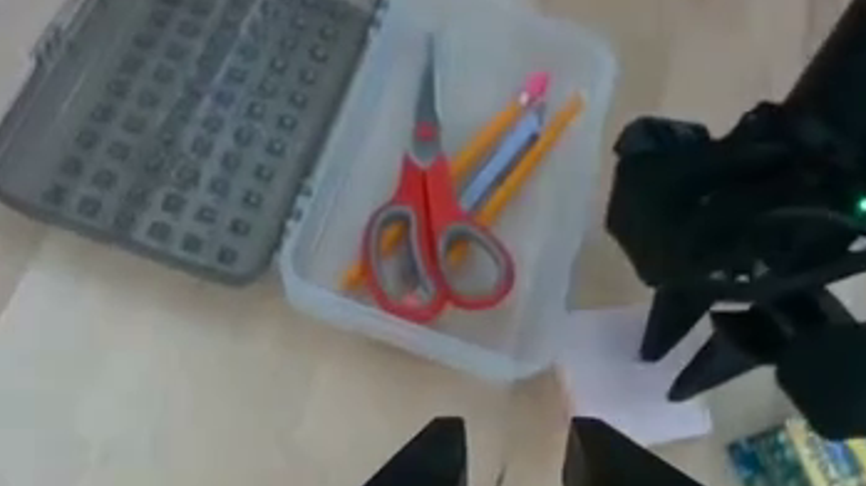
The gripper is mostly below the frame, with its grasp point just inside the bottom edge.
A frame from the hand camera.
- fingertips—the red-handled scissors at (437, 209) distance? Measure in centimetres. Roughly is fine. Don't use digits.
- Thirty-three centimetres.
